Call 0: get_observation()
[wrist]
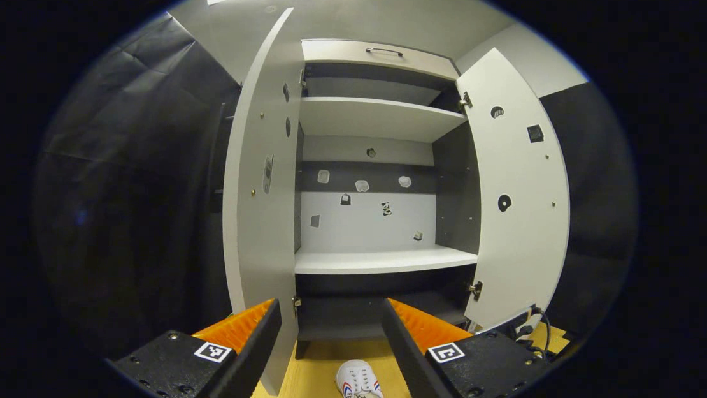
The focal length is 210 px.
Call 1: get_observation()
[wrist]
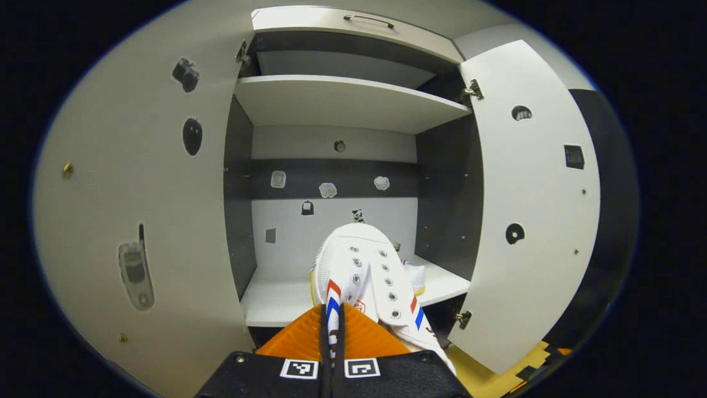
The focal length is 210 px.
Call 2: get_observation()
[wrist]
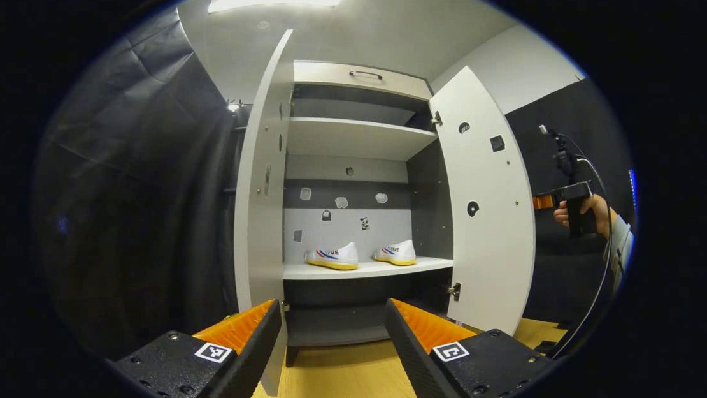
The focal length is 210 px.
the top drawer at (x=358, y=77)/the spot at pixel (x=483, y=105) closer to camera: the spot at pixel (x=483, y=105)
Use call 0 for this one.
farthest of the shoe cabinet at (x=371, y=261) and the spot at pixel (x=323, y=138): the spot at pixel (x=323, y=138)
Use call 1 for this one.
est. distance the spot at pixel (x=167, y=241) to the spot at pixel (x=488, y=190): 462 millimetres
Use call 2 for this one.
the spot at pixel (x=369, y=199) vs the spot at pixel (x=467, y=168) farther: the spot at pixel (x=369, y=199)
